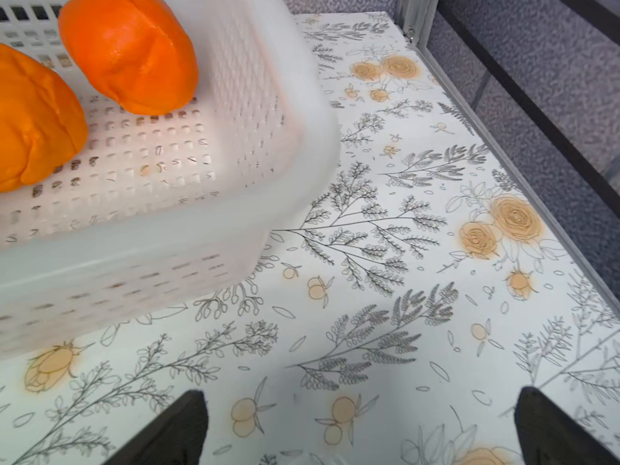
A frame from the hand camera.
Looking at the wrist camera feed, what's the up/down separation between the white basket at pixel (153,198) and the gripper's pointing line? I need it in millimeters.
12mm up.
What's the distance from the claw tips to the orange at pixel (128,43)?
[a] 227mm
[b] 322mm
[a] 227mm
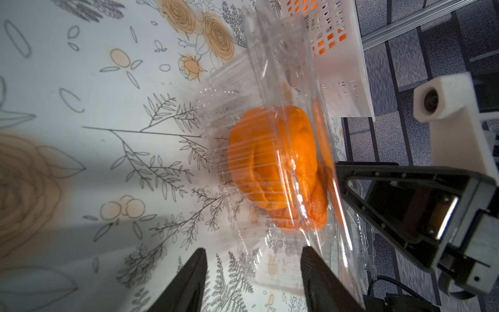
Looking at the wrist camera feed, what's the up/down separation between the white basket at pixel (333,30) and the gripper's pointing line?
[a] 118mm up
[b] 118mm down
[a] 118mm up
